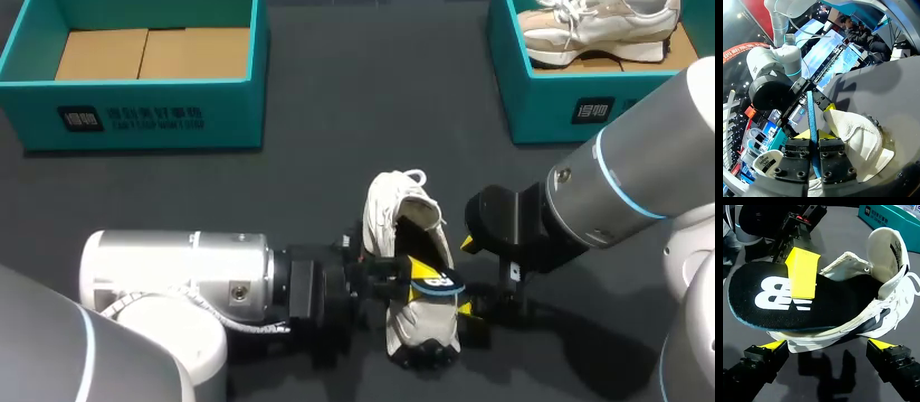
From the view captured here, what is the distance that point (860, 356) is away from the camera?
0.568 feet

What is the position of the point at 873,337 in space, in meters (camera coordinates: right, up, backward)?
(0.092, -0.061, -0.177)

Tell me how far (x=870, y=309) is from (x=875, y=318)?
49 millimetres

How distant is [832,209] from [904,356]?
0.819m

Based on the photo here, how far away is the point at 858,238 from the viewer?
1.115 ft

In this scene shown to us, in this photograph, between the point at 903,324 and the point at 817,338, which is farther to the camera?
the point at 903,324

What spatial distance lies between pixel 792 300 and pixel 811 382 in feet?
0.513

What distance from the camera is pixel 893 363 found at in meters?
0.061

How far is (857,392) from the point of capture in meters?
0.141

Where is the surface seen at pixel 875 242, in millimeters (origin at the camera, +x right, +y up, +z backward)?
(54, 62, -90)

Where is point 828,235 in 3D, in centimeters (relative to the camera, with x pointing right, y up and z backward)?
(2.3, 24.8, -34.9)

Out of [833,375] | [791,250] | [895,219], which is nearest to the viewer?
[791,250]

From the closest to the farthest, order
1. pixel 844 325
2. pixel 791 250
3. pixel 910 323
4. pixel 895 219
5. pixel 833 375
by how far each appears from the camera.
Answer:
pixel 791 250
pixel 844 325
pixel 833 375
pixel 910 323
pixel 895 219

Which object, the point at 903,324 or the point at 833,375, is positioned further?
the point at 903,324

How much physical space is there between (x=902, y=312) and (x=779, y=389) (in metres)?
0.263

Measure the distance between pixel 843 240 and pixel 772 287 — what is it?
0.349 m

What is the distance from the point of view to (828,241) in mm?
328

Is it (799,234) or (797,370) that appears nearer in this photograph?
(799,234)

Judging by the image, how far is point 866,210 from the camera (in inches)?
15.03

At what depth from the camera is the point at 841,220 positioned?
1.403 ft

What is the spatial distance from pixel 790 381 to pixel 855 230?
1.757 feet

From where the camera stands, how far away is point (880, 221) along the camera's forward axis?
1.067ft

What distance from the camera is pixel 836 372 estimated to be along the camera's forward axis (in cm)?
16.2
